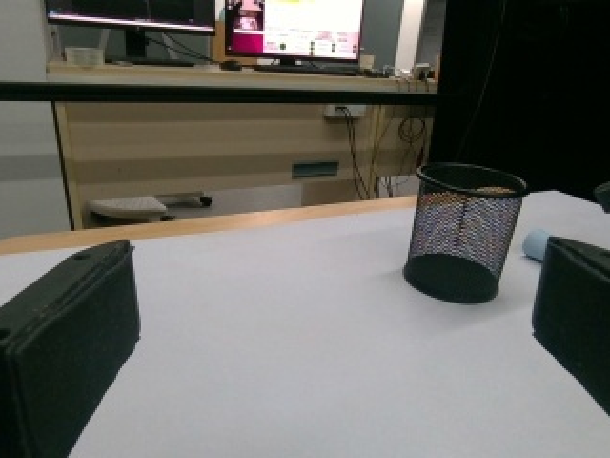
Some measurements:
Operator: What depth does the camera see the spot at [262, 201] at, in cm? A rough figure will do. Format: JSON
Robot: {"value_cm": 239}
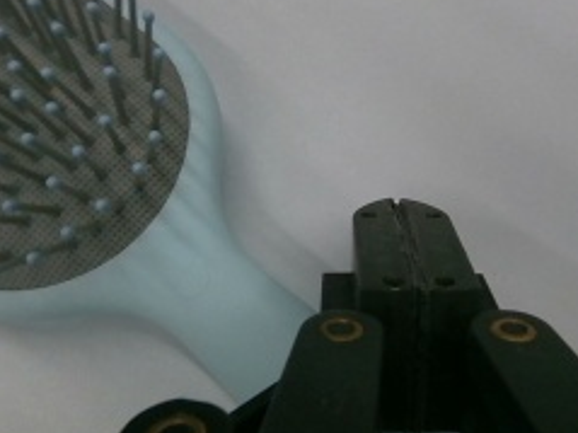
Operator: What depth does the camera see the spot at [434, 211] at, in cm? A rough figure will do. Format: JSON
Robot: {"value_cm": 9}
